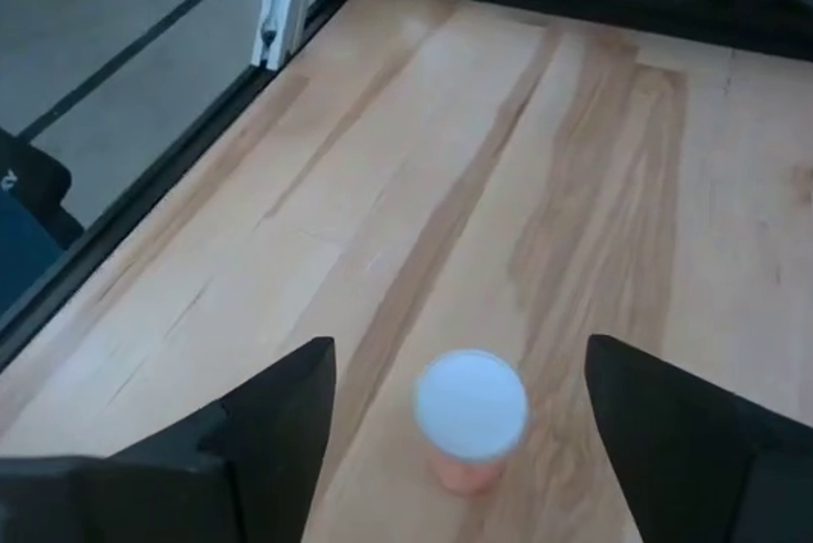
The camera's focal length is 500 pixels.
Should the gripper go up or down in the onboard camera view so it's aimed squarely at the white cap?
Down, in the camera frame.
